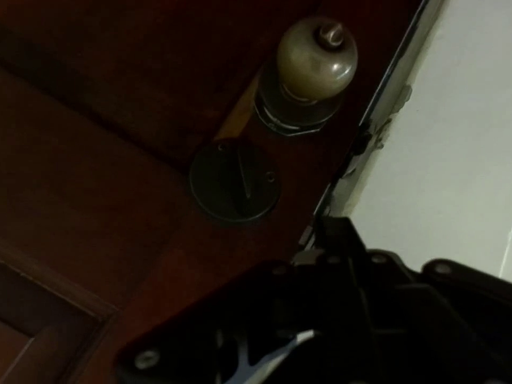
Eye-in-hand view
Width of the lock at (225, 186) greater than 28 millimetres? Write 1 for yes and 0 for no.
1
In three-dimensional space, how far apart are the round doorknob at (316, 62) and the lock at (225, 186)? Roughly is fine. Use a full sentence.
The straight-line distance between the round doorknob at (316, 62) and the lock at (225, 186) is 99 millimetres.
